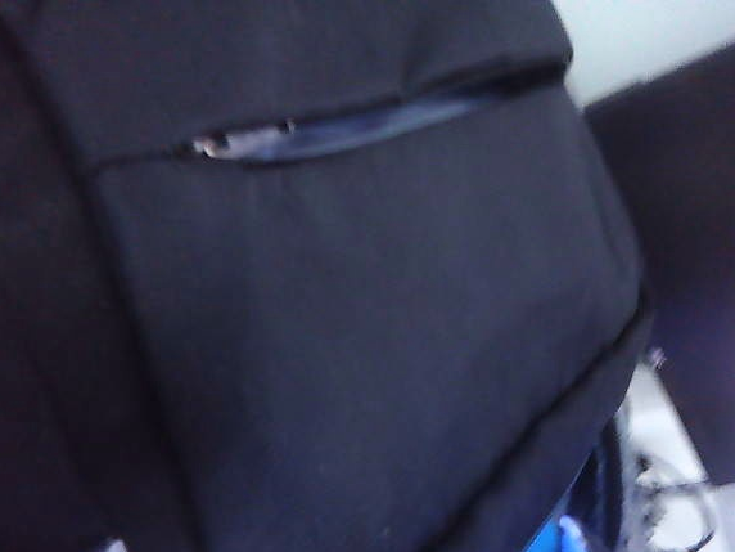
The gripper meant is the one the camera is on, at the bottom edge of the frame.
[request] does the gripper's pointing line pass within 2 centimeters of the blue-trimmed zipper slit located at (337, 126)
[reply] no
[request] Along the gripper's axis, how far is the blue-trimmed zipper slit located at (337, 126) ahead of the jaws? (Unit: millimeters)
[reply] Along the gripper's pointing direction, the blue-trimmed zipper slit located at (337, 126) lies ahead of the fingertips by 102 millimeters.
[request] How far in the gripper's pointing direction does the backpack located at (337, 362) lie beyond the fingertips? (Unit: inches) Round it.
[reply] The along-axis distance from the fingertips to the backpack located at (337, 362) works out to 2 inches.
